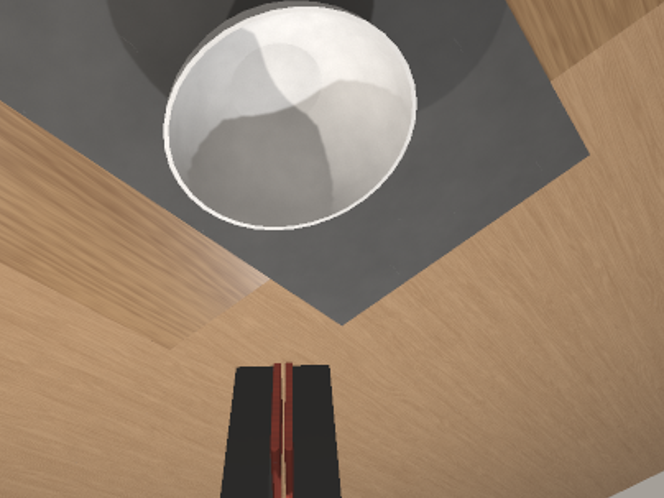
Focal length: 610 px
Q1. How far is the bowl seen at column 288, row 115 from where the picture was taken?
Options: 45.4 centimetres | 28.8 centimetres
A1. 45.4 centimetres

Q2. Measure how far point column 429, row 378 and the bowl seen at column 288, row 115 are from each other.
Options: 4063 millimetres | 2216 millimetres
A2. 2216 millimetres

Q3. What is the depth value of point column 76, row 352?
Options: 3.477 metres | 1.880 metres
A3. 1.880 metres

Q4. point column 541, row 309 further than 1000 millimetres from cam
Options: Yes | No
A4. Yes

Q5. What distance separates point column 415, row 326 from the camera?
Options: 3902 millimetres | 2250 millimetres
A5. 2250 millimetres

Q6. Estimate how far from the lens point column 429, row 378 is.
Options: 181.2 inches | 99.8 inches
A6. 99.8 inches

